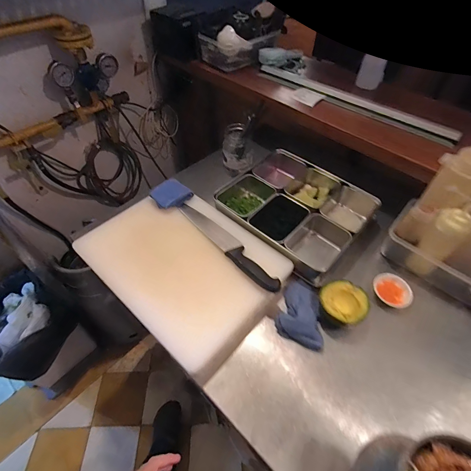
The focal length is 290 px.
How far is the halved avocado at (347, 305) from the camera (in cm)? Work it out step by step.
Edge pixels: (319, 302), (369, 302)
True size ≈ 10.3 cm
Apparent size = 369 - 319 = 50 px
Distance from the camera = focal length · true size / apparent size = 290 · 10.3 / 50 = 59.7 cm
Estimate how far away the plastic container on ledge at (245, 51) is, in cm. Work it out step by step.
Edge pixels: (197, 36), (280, 33)
True size ≈ 27.0 cm
Apparent size = √((280 - 197)² + (36 - 33)²) = 83 px
Distance from the camera = focal length · true size / apparent size = 290 · 27.0 / 83 = 94.3 cm
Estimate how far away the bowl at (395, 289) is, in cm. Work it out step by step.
Edge pixels: (373, 290), (412, 290)
True size ≈ 8.4 cm
Apparent size = 412 - 373 = 39 px
Distance from the camera = focal length · true size / apparent size = 290 · 8.4 / 39 = 62.5 cm
